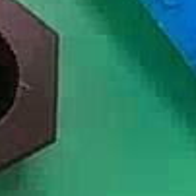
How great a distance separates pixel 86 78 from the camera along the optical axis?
0.262 m

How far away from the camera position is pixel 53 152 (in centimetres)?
24.4

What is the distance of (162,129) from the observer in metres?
0.280

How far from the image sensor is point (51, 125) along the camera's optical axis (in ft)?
0.621

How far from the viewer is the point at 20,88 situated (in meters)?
0.187

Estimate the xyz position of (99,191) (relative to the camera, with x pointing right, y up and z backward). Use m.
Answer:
(0.002, -0.056, -0.253)

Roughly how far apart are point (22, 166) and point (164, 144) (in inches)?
3.73

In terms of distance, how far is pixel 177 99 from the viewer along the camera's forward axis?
0.291m

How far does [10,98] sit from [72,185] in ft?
0.249

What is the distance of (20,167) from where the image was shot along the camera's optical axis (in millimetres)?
235

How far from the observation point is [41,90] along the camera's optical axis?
19.1 cm

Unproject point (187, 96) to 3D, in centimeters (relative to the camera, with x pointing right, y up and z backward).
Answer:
(6.4, 0.1, -29.5)

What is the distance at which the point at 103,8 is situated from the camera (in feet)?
0.906

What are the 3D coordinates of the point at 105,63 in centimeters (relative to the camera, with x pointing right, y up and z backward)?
(0.6, 2.2, -27.0)
